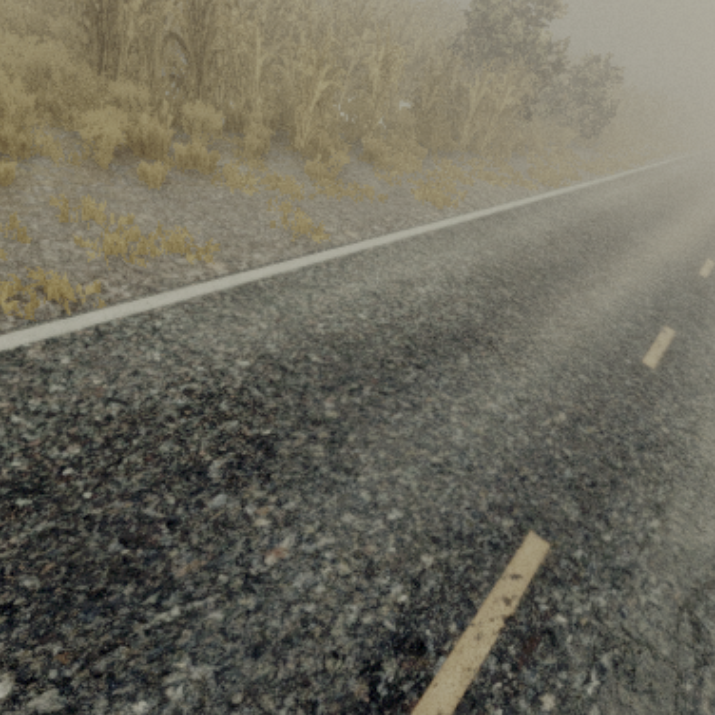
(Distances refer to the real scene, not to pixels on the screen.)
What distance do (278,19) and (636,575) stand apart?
12120mm

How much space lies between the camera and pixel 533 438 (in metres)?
5.15

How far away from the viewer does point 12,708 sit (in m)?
2.47

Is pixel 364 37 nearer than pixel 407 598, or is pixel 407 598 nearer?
pixel 407 598

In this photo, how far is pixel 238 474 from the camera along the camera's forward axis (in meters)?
3.90

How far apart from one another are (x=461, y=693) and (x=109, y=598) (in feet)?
5.97

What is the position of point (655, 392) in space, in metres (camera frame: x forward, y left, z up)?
(6.67, -3.46, -0.40)

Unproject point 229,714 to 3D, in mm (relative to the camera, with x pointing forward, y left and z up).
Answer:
(2614, 572, -1596)

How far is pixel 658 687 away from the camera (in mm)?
3277

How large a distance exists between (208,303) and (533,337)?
138 inches

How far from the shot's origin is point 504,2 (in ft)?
57.2

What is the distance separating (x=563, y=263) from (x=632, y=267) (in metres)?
1.93

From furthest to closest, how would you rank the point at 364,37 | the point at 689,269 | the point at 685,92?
the point at 685,92 > the point at 364,37 > the point at 689,269

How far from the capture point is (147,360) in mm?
4679

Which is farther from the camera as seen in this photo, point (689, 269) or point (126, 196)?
point (689, 269)

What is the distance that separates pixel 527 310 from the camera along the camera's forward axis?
7.48 metres

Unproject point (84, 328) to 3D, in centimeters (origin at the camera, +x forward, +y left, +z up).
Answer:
(485, 193, 17)

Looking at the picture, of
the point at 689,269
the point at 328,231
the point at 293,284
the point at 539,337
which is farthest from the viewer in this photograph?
the point at 689,269

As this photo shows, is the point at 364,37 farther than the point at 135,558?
Yes

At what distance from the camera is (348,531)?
3.70 meters

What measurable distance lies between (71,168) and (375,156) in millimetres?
5373

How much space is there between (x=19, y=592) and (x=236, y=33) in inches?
379

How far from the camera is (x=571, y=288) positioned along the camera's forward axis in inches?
341
